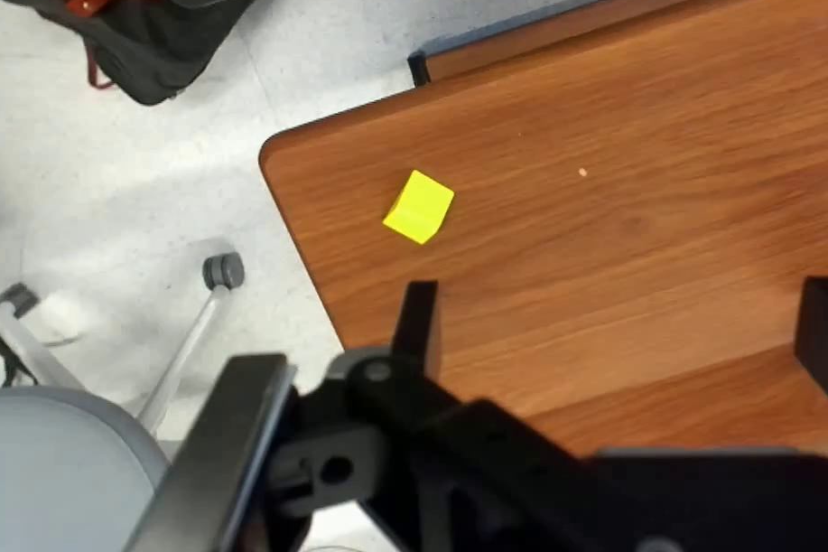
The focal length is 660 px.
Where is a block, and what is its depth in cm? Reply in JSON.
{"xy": [416, 214], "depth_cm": 42.1}
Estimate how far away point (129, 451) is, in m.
0.83
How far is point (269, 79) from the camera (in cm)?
109.3
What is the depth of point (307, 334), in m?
1.28
